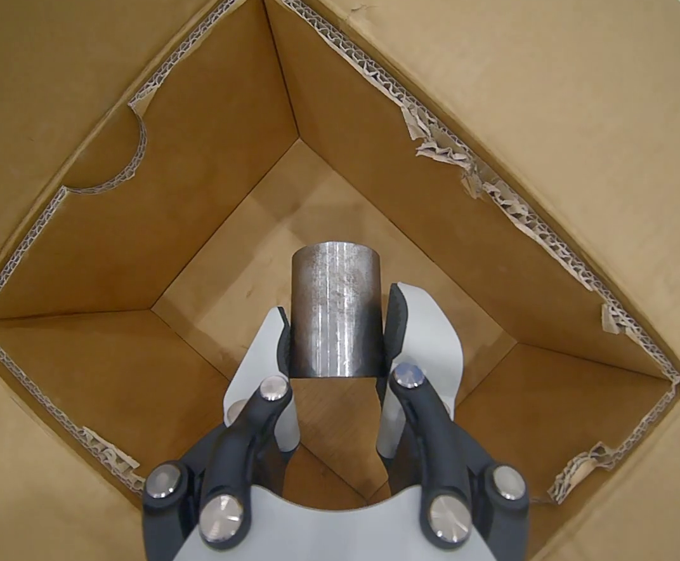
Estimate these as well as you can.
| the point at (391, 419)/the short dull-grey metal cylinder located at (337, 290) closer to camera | the point at (391, 419) |
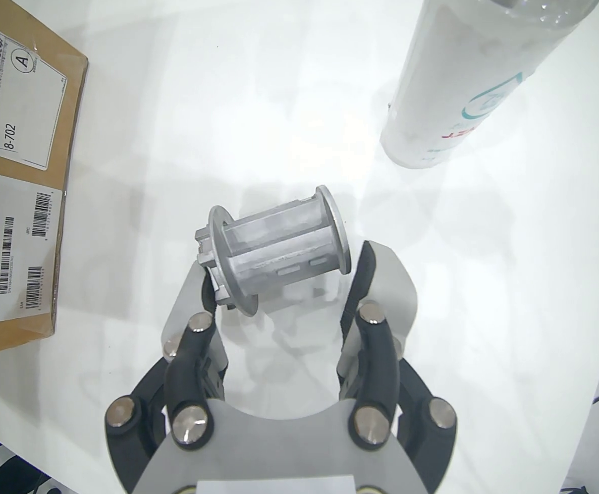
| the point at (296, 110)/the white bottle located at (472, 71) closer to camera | the white bottle located at (472, 71) |
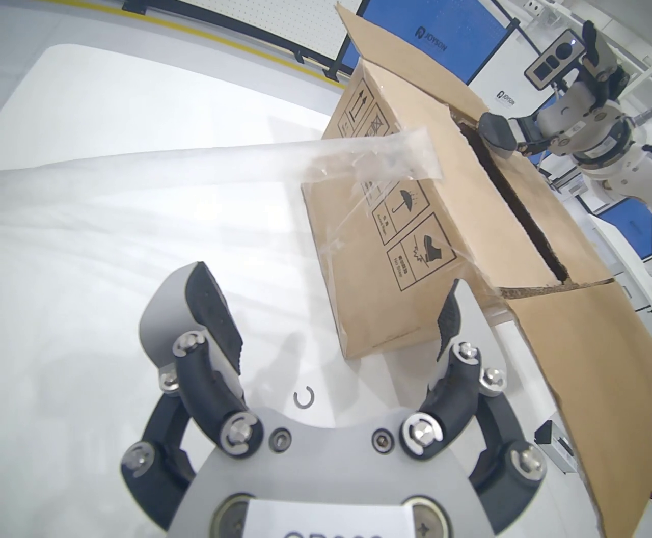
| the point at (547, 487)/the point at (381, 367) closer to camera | the point at (381, 367) |
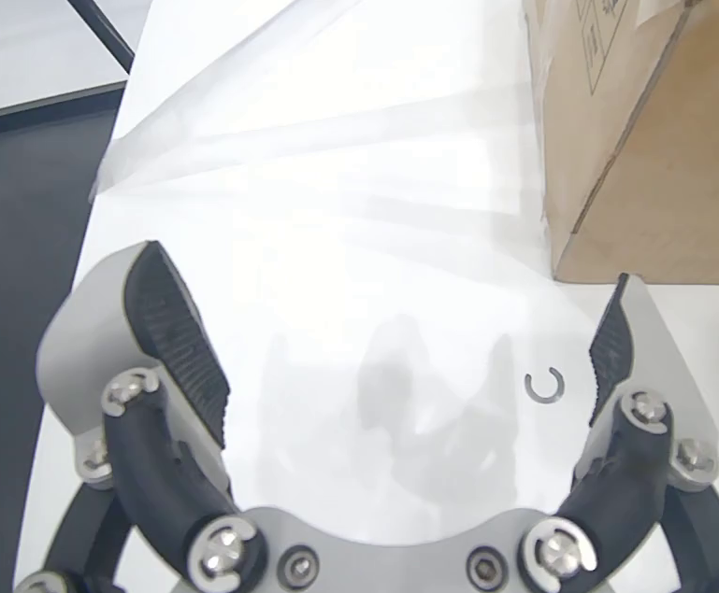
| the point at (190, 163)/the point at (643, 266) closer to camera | the point at (643, 266) |
